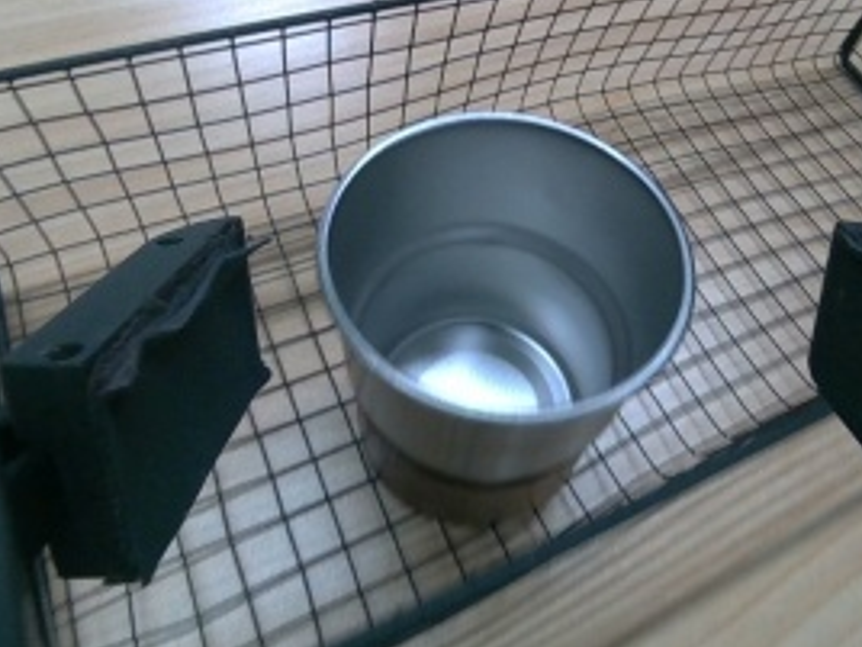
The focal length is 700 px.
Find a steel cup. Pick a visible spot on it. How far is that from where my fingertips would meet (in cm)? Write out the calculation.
Where the fingertips would meet: at (523, 237), depth ≈ 10.8 cm
Steel cup: at (506, 300), depth ≈ 21.6 cm
Ahead = object depth − fingertip depth = 21.6 − 10.8 = 10.8 cm
Right of the fingertips ≈ 0.0 cm
Down from the fingertips ≈ 1.5 cm
Straight-line distance = √(ahead² + right² + down²) = √(10.8² + 0.0² + 1.5²) = 10.9 cm
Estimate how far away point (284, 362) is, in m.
0.215
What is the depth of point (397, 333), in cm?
21.4
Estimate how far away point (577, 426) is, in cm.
13.4
